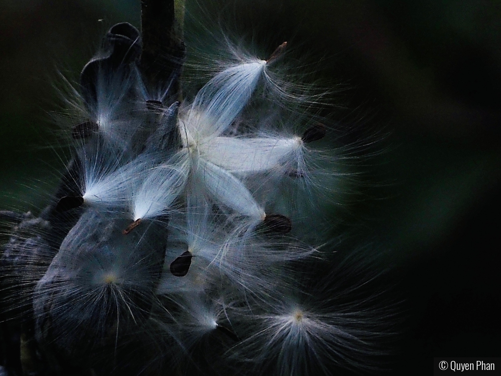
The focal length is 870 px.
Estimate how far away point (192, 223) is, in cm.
25.8
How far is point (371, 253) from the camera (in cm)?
32.3
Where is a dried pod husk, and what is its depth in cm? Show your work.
Location: (97, 288)
Endpoints: (56, 353), (149, 223)
Size in pixels = √((149 − 56)² + (353 − 223)²) = 160 px
Real size ≈ 4.6 cm
Depth = focal length × real size / size in pixels = 870 × 4.6 / 160 = 25.0 cm
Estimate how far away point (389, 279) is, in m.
0.327
